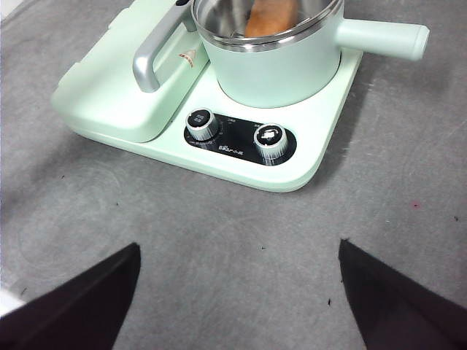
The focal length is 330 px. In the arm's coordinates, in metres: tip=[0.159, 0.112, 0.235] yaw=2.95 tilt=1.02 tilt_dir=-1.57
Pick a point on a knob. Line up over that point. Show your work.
Knob: pixel (201, 120)
Where the gripper would land: (308, 344)
Gap right in the picture ≈ -0.083 m
Gap up in the picture ≈ 0.210 m
Picture right, in the arm's axes = (cos(yaw), sin(yaw)) = (cos(2.95), sin(2.95)) = (-0.982, 0.190)
Picture up, in the arm's axes = (-sin(yaw), cos(yaw)) = (-0.190, -0.982)
Move = gap right * picture right + gap up * picture up = -0.083 * (-0.982, 0.190) + 0.210 * (-0.190, -0.982) = (0.042, -0.222) m
Target = tip + move = (0.159, 0.112) + (0.042, -0.222) = (0.201, -0.110) m
Length of the move = sqrt(0.042^2 + (-0.222)^2) = 0.226 m
Already lined up (within 0.02 m)? 0.226 >= 0.02, so no
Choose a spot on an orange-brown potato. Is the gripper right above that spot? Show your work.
Orange-brown potato: pixel (273, 16)
Where the gripper would land: (308, 344)
Gap right in the picture ≈ 0.011 m (as if seen from straight overhead; perspective puts the point's pixel left of the landing spot)
Gap up in the picture ≈ 0.277 m
Picture right, in the arm's axes = (cos(yaw), sin(yaw)) = (cos(2.95), sin(2.95)) = (-0.982, 0.190)
Picture up, in the arm's axes = (-sin(yaw), cos(yaw)) = (-0.190, -0.982)
Move = gap right * picture right + gap up * picture up = 0.011 * (-0.982, 0.190) + 0.277 * (-0.190, -0.982) = (-0.063, -0.270) m
Target = tip + move = (0.159, 0.112) + (-0.063, -0.270) = (0.096, -0.158) m
Length of the move = sqrt((-0.063)^2 + (-0.270)^2) = 0.277 m
Lined up (within 0.02 m)? 0.277 >= 0.02, so no
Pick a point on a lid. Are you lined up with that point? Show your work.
Lid: pixel (234, 25)
Where the gripper would land: (308, 344)
Gap right in the picture ≈ -0.035 m
Gap up in the picture ≈ 0.312 m
Picture right, in the arm's axes = (cos(yaw), sin(yaw)) = (cos(2.95), sin(2.95)) = (-0.982, 0.190)
Picture up, in the arm's axes = (-sin(yaw), cos(yaw)) = (-0.190, -0.982)
Move = gap right * picture right + gap up * picture up = -0.035 * (-0.982, 0.190) + 0.312 * (-0.190, -0.982) = (-0.025, -0.313) m
Target = tip + move = (0.159, 0.112) + (-0.025, -0.313) = (0.134, -0.201) m
Length of the move = sqrt((-0.025)^2 + (-0.313)^2) = 0.314 m
Lined up (within 0.02 m)? 0.314 >= 0.02, so no
